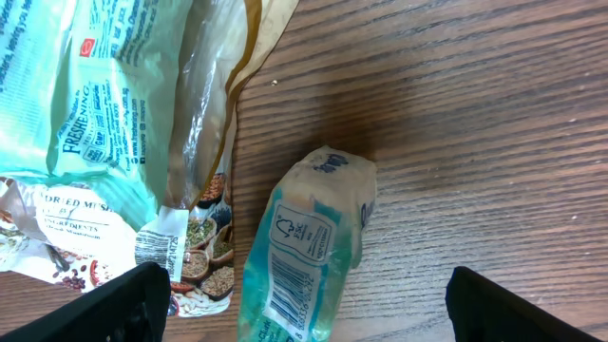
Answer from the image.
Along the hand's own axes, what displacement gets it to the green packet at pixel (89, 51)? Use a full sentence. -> Move the gripper 0.054 metres to the left, 0.065 metres up and 0.013 metres forward.
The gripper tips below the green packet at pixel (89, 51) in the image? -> Yes.
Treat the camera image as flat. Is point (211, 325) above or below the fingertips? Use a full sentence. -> In the camera image, point (211, 325) is below the fingertips.
